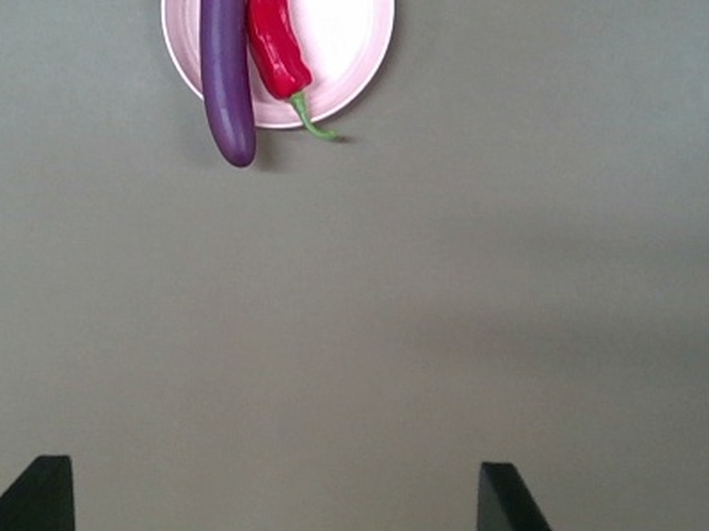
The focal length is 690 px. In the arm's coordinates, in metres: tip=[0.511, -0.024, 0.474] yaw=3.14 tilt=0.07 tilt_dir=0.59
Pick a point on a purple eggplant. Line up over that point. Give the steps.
Purple eggplant: pixel (226, 82)
Where the gripper would land: (340, 243)
Offset right in the picture ≈ -0.087 m
Offset up in the picture ≈ 0.141 m
Picture right, in the arm's axes = (cos(yaw), sin(yaw)) = (cos(3.14), sin(3.14)) = (-1.000, 0.002)
Picture up, in the arm's axes = (-sin(yaw), cos(yaw)) = (-0.002, -1.000)
Move = offset right · picture right + offset up · picture up = -0.087 · (-1.000, 0.002) + 0.141 · (-0.002, -1.000) = (0.087, -0.141) m
Target = tip + move = (0.511, -0.024) + (0.087, -0.141) = (0.598, -0.165) m
Length of the move = √(0.087² + (-0.141)²) = 0.166 m
Lined up before the move (within 0.02 m)? 0.166 ≥ 0.02, so no
